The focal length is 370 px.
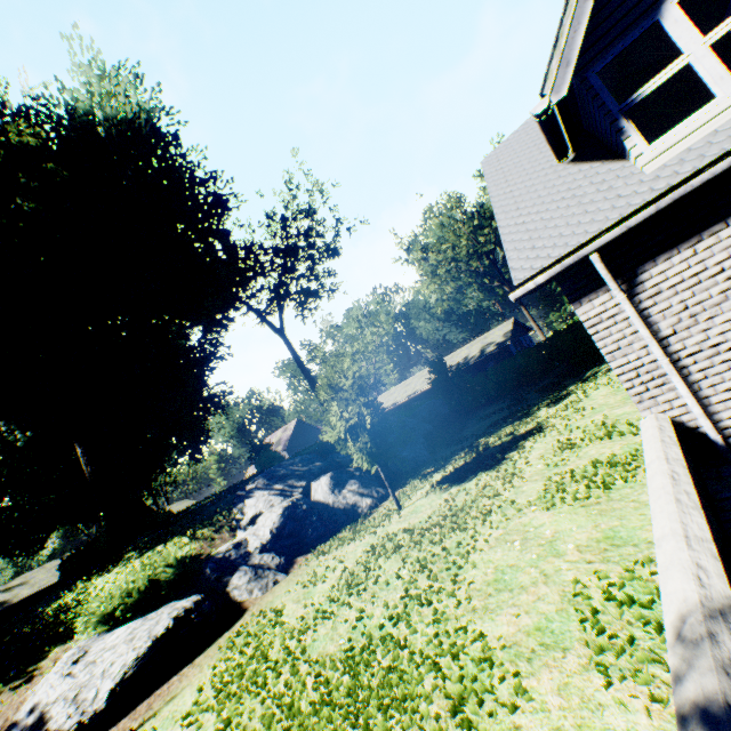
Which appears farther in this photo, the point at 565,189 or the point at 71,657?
the point at 71,657

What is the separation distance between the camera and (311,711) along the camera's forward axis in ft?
14.2

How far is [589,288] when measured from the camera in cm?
548

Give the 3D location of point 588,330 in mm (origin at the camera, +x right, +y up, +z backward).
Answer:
(3410, 532, -5582)

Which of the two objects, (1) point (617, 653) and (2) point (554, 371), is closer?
(1) point (617, 653)

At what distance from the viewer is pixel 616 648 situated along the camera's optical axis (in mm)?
3113

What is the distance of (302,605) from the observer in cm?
779

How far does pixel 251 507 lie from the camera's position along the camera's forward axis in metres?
13.1

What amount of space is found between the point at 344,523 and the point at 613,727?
35.8 feet

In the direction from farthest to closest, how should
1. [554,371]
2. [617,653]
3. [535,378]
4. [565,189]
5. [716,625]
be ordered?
[535,378] > [554,371] > [565,189] > [617,653] > [716,625]

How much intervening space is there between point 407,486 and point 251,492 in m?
5.91

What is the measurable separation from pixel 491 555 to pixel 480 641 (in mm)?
1815

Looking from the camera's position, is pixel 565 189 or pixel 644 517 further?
pixel 565 189

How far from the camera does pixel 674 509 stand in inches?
117

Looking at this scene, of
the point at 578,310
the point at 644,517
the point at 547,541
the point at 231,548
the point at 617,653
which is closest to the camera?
the point at 617,653

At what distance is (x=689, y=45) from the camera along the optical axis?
15.2ft

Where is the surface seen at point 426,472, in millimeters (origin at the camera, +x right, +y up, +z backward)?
(2458, -4296, -14703)

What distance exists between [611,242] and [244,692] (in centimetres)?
846

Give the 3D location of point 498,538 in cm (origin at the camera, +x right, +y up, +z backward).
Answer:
(224, -292, -616)

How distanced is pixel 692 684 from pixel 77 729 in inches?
389

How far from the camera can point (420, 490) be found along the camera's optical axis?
12.3 meters

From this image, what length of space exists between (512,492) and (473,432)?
1072 cm

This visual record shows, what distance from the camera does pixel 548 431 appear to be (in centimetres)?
1102
